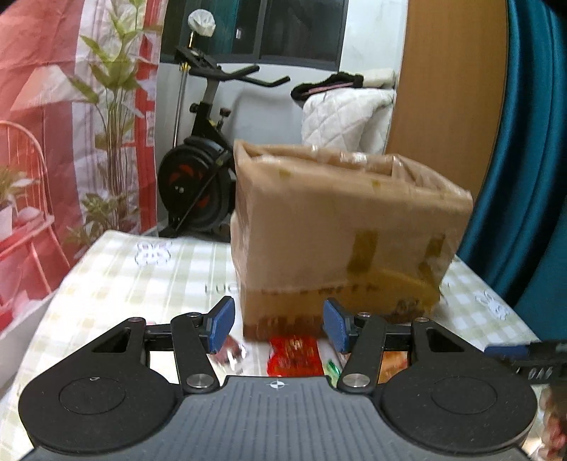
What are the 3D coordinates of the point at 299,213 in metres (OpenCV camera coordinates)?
(0.020, -0.023, 0.231)

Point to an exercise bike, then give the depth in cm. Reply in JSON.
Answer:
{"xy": [202, 177], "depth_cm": 114.4}

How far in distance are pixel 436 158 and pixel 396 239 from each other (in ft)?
1.800

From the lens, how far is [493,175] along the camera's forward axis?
52.2 cm

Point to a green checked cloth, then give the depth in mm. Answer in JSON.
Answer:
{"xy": [142, 276], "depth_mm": 387}

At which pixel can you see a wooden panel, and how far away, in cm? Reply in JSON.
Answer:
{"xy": [445, 78], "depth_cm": 52.4}

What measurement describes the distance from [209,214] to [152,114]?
0.566 m

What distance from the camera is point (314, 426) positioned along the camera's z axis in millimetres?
44

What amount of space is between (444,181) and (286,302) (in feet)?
0.951

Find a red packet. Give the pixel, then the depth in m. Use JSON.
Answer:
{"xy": [293, 355], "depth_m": 0.290}

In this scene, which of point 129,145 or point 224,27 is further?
point 224,27

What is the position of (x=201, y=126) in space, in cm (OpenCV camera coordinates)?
(-33.8, -50.9, 106.8)

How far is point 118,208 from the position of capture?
0.829 m

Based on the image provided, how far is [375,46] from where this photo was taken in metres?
0.883

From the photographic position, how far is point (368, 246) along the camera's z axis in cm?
25.7

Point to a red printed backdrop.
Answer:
[54, 124]

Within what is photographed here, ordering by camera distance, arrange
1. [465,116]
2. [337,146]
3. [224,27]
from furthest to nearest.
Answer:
1. [224,27]
2. [337,146]
3. [465,116]

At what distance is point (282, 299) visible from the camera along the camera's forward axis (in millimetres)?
282

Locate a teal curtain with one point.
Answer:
(532, 160)

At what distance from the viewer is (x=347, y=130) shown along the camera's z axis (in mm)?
727

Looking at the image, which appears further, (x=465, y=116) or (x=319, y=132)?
(x=319, y=132)

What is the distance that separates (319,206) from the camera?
228 mm

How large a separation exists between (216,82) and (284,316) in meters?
1.050
